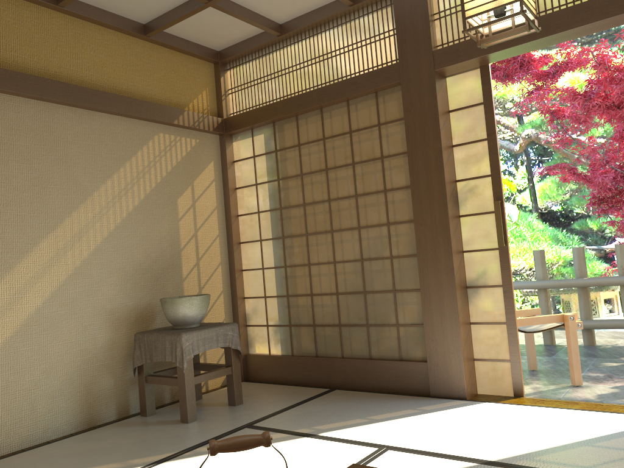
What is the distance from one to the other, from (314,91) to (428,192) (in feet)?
4.22

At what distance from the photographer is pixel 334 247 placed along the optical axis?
4307mm

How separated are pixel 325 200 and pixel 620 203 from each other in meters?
3.59

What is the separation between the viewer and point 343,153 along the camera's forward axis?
425cm

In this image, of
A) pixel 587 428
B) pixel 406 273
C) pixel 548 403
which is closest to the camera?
pixel 587 428

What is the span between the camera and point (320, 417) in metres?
3.44

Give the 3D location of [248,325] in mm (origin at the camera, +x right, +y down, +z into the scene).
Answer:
(-573, 820, 4863)

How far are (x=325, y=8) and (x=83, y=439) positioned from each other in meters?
3.53

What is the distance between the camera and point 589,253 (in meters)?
8.76

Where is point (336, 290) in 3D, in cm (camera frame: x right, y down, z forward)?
(19, 45, 430)

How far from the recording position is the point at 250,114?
15.5ft

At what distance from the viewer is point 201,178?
186 inches

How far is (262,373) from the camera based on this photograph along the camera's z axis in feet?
15.4

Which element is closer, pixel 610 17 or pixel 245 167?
pixel 610 17

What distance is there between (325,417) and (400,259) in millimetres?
1248

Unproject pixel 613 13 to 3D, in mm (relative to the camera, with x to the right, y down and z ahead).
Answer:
(1704, -1245, 3055)

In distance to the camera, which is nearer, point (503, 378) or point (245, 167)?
point (503, 378)

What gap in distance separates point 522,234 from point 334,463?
7.48 meters

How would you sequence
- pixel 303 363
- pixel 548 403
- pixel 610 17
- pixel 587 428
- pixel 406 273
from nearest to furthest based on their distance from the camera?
pixel 587 428
pixel 610 17
pixel 548 403
pixel 406 273
pixel 303 363

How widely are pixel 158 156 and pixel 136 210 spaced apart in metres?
0.51

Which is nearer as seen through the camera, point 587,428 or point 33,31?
point 587,428

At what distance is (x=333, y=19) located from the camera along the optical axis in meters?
4.28

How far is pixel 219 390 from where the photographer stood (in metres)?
4.47
